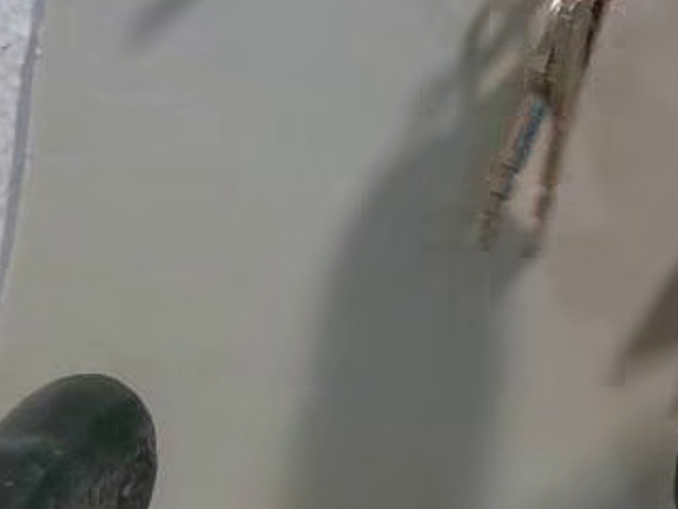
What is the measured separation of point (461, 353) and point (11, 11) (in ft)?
0.428

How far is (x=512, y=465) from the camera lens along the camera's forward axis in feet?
0.676

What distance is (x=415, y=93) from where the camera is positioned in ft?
0.634

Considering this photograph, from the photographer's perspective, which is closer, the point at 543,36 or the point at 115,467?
the point at 115,467

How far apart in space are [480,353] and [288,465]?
5.7 centimetres

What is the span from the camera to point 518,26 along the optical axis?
0.617 feet

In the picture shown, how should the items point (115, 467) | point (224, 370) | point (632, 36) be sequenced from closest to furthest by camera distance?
point (115, 467) → point (632, 36) → point (224, 370)

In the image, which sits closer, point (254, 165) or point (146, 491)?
point (146, 491)

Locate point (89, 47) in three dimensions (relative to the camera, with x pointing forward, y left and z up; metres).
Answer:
(0.201, 0.057, 0.046)

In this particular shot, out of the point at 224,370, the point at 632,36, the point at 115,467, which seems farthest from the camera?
the point at 224,370

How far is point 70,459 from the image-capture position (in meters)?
0.076

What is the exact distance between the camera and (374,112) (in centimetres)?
19.5

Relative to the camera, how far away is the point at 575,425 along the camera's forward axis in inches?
7.94

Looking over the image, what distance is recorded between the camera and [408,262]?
0.655 feet

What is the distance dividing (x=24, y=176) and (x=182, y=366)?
0.059 meters

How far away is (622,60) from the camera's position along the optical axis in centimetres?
18.7

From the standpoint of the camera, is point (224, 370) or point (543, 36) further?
point (224, 370)

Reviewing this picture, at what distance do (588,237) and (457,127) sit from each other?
0.127 feet

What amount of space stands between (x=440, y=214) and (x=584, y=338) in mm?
45

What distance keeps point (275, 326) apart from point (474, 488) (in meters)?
0.064

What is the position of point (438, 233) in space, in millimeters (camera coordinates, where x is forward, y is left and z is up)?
(198, -23, 4)

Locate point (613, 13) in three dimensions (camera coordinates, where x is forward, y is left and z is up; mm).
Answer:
(186, -58, 51)

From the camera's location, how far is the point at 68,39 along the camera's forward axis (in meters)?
0.201
